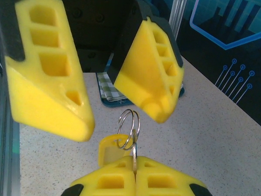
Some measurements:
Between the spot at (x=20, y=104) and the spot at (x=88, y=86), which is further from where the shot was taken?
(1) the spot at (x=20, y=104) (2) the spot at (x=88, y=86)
(2) the spot at (x=88, y=86)
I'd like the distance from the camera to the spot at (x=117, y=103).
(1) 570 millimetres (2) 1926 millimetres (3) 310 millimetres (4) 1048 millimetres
(1) 570 millimetres
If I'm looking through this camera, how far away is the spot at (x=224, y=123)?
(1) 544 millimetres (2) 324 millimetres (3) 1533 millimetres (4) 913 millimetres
(1) 544 millimetres
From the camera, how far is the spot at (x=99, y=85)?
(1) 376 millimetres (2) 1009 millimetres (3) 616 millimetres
(3) 616 millimetres
